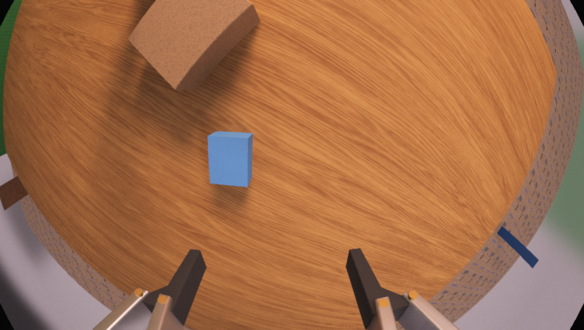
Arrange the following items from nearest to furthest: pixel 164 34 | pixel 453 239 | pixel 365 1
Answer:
pixel 164 34, pixel 365 1, pixel 453 239

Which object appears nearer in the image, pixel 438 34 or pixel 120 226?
pixel 438 34

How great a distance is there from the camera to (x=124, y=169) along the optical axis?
20.7 cm

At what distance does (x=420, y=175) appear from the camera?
8.34 inches

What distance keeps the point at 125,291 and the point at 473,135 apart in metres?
0.793

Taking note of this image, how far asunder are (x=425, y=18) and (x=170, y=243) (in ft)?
1.466

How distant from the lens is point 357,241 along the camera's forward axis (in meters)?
0.243

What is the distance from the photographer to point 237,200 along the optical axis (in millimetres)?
221

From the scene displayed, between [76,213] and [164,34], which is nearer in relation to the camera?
[164,34]

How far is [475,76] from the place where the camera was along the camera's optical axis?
166 mm

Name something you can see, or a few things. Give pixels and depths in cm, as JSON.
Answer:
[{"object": "block", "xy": [230, 158], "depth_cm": 17.9}, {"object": "box", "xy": [191, 36], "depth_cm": 12.4}]

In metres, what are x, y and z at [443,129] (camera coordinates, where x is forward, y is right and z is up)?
(0.192, 0.182, 0.043)

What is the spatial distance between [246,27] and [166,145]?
0.152m

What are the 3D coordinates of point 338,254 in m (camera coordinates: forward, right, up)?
(0.250, 0.063, -0.121)

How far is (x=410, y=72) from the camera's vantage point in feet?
0.563

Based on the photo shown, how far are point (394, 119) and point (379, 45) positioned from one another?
7.9 centimetres

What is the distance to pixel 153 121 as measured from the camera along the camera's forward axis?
18.8 centimetres

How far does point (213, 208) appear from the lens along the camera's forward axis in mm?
225
